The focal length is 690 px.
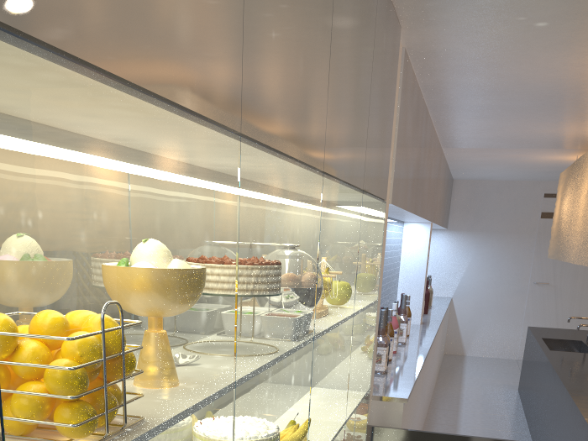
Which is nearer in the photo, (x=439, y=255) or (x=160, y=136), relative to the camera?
(x=160, y=136)

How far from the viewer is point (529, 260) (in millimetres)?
5190

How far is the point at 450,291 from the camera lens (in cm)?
531

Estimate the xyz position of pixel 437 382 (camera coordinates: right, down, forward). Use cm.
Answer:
(87, 94, 416)

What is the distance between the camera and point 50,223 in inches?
14.1

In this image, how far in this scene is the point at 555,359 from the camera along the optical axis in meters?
2.85

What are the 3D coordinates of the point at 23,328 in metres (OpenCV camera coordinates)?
(-0.13, 0.05, 0.33)

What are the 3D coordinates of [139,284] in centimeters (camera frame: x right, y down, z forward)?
(-10, 4, 45)

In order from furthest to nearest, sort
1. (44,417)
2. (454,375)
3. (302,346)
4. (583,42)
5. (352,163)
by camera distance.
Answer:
(454,375)
(583,42)
(352,163)
(302,346)
(44,417)

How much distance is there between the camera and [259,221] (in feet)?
2.32

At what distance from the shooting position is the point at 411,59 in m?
1.92

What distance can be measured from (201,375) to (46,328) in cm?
22

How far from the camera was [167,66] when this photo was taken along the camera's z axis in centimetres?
50

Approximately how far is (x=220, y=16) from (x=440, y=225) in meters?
3.77

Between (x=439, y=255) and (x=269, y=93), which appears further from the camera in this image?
(x=439, y=255)

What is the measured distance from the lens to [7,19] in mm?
338

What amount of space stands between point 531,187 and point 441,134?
230cm

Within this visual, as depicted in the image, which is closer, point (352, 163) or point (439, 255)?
point (352, 163)

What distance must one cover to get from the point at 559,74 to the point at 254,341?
157 centimetres

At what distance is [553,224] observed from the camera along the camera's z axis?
12.5ft

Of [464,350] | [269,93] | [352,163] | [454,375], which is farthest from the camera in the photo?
[464,350]

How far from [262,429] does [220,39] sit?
1.23 feet

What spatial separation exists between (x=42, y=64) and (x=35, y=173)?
0.05 m
